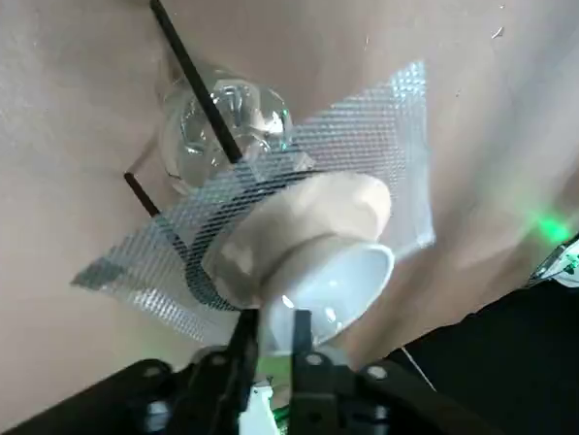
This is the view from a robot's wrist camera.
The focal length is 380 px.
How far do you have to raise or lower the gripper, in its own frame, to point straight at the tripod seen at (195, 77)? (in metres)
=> up: 0.105 metres
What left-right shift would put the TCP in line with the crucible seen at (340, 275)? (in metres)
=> right: 0.025 metres
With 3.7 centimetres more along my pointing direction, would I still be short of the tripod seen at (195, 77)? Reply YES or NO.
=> NO
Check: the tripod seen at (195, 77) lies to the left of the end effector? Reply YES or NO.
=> YES
